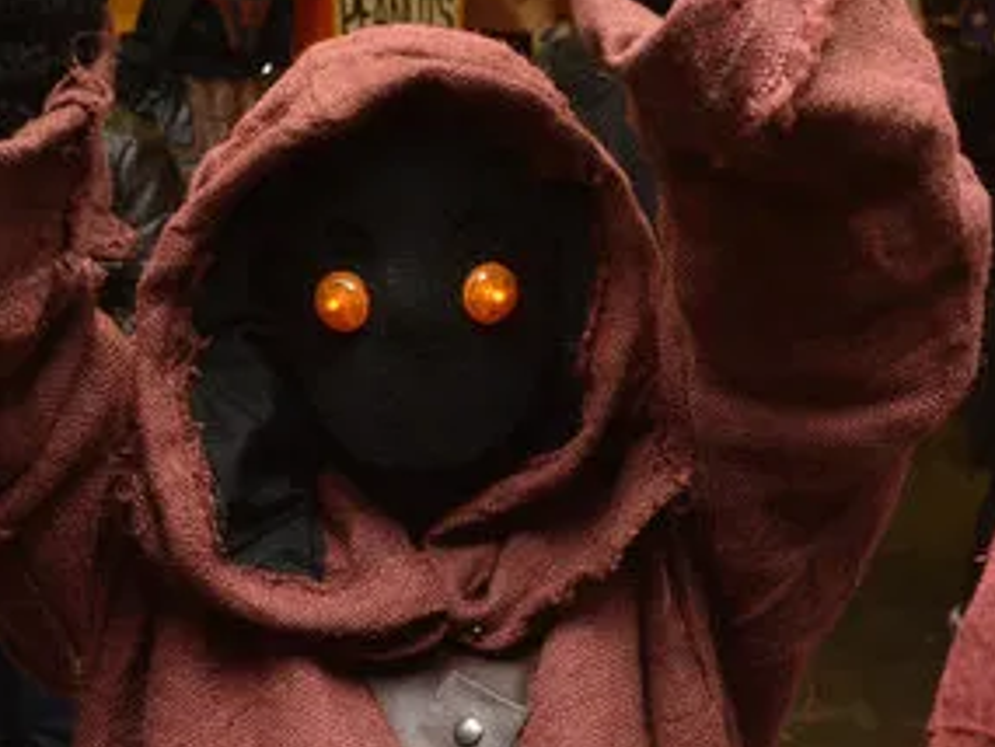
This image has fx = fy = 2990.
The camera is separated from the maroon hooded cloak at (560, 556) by 1.75 metres.
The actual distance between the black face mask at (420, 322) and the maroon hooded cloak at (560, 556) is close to 0.16 metres.
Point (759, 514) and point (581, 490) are 0.12 metres apart.
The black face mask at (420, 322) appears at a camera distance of 1.72 metres.
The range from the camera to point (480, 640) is 1.73 metres.
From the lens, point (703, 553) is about 1.79 metres away.
